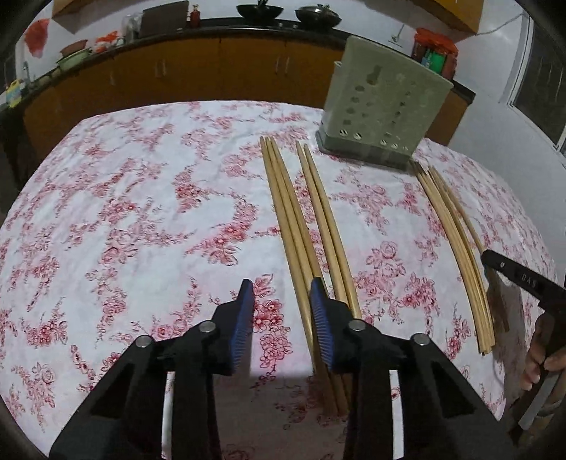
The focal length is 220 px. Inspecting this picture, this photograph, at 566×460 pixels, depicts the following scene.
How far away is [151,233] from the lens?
0.14 metres

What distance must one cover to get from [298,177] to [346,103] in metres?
0.09

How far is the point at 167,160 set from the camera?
0.20m

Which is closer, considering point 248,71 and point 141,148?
point 141,148

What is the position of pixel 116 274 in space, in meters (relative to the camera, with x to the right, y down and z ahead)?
(-0.116, 0.031, 0.118)

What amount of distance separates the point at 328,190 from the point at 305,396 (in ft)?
0.55

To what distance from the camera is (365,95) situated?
0.18 m

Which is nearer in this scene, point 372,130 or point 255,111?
point 372,130

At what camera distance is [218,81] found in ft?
3.46

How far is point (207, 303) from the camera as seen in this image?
0.12 metres

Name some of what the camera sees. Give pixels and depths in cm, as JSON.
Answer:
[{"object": "floral cloth", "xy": [123, 212], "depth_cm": 15.0}, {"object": "matt grey-green plastic holder", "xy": [382, 105], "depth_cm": 18.7}]

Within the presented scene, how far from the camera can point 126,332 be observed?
3.84 inches

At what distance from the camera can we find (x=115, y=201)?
0.509ft

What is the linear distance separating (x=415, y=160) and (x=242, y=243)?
302mm

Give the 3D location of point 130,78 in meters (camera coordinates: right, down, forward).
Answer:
(-0.978, -0.972, 0.881)

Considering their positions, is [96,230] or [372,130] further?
[372,130]

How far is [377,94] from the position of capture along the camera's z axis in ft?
0.58

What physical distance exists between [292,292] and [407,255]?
0.353ft
